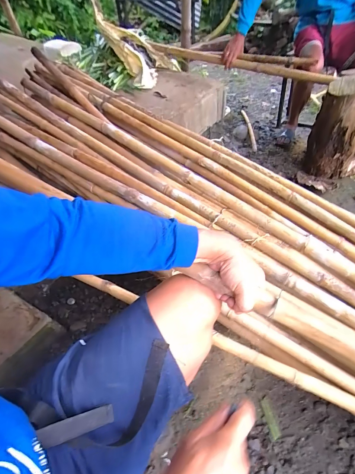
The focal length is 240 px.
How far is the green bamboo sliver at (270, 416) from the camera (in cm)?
64.6
